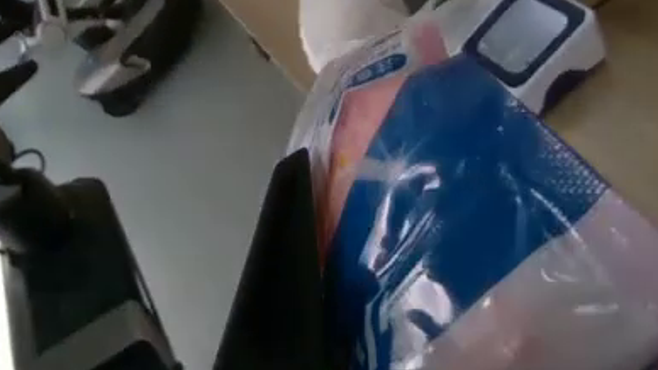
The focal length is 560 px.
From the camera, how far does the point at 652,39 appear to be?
52.8 cm

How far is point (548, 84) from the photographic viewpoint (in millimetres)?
516

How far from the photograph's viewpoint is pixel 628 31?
0.54m

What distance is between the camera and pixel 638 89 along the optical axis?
0.51 meters

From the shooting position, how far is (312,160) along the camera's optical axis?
0.11m

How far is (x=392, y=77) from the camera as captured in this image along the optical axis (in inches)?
4.02

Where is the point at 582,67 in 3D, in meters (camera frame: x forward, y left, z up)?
(0.532, -0.233, 0.109)

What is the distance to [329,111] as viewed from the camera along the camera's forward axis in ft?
0.38

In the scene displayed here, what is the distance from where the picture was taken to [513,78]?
50.9 centimetres

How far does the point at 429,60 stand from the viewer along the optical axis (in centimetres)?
10.7
